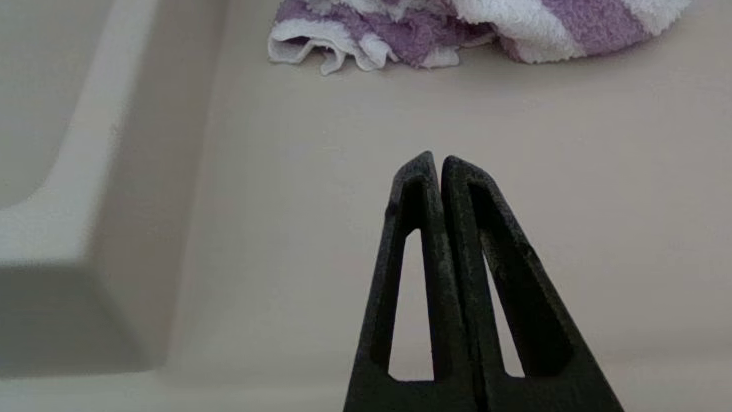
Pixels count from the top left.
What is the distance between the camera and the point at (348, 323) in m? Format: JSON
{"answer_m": 0.206}
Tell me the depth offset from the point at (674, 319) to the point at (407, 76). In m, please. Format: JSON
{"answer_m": 0.077}
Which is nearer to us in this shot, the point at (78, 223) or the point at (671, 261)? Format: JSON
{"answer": "point at (78, 223)"}
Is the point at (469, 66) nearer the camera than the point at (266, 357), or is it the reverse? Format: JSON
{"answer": "point at (266, 357)"}
